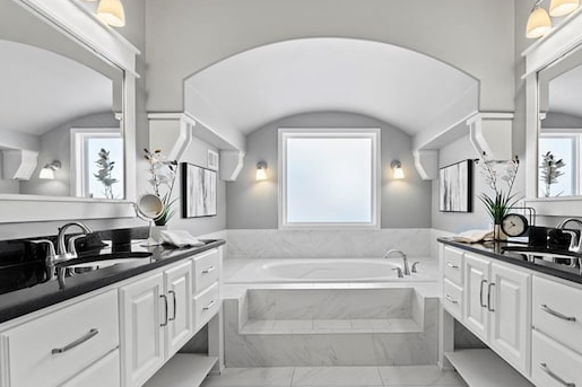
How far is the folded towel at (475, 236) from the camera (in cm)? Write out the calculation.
Endpoints: (453, 238), (493, 234)
Actual span ≈ 26.7 cm
Span in pixels = √((493 − 453)² + (238 − 234)²) = 40 px
Focal length ≈ 390 px
Distance = focal length × actual span ÷ span in pixels = 390 × 26.7 ÷ 40 = 260.3 cm
